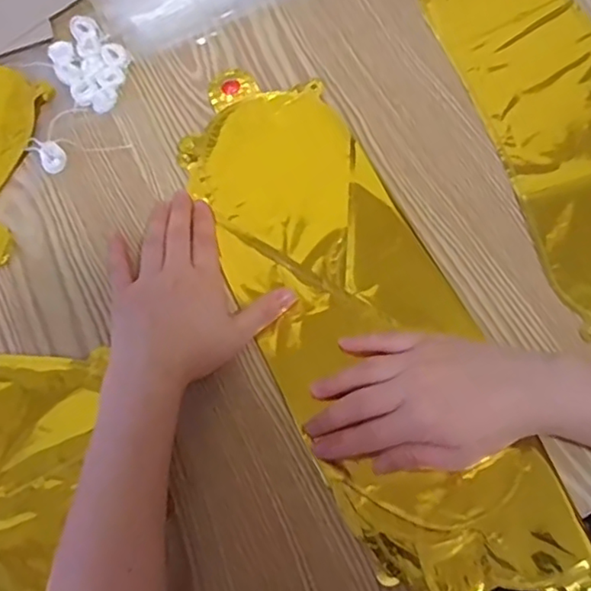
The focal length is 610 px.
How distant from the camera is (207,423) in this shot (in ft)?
1.352

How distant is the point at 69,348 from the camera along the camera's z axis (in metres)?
0.436

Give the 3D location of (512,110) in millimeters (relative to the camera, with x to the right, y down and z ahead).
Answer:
(169, -144, 479)

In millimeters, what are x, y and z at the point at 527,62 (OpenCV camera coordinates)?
(186, -187, 493)

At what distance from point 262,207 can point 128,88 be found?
0.160 meters

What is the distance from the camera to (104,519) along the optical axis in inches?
12.87

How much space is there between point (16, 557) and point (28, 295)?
0.180 metres

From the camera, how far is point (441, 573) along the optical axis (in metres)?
0.360

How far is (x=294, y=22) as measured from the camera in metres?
0.526

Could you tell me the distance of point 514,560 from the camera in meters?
0.361

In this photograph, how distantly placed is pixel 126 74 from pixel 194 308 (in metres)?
0.228

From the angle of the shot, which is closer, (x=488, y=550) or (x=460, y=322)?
(x=488, y=550)

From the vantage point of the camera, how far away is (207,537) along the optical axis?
385mm

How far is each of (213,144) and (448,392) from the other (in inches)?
10.39

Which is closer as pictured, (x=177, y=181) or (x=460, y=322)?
(x=460, y=322)

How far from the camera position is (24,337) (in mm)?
442

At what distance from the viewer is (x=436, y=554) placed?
364mm

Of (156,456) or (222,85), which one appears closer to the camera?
(156,456)

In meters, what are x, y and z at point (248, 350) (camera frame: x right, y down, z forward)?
(-0.033, 0.038, 0.425)

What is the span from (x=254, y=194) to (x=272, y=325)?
0.105 meters

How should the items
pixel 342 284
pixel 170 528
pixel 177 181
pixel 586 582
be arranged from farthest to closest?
1. pixel 177 181
2. pixel 342 284
3. pixel 170 528
4. pixel 586 582

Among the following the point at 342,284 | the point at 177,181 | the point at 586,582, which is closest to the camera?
the point at 586,582

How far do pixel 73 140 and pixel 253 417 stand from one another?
0.877 feet
